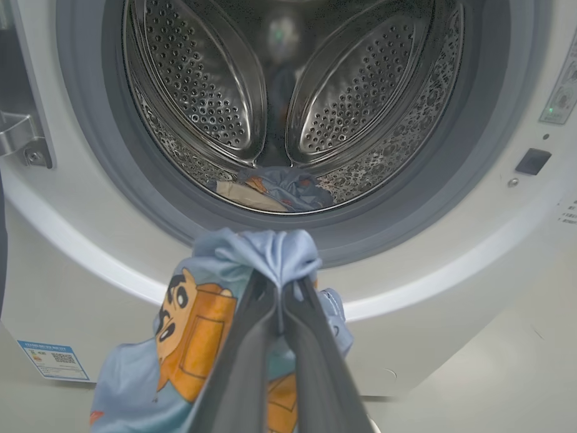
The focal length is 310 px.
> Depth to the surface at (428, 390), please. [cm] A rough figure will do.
I'd estimate 65cm.
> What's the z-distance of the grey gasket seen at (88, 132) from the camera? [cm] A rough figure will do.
Somewhere near 22cm.
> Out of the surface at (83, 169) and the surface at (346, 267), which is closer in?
The surface at (83, 169).
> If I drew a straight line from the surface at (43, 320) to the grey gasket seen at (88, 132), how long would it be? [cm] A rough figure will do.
Around 24cm, point to point.
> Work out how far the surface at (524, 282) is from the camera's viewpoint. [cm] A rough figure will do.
I'd estimate 34cm.
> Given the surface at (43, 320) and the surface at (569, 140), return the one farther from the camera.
Looks like the surface at (43, 320).
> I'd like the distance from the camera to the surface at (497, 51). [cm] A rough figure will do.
Roughly 23cm from the viewpoint.
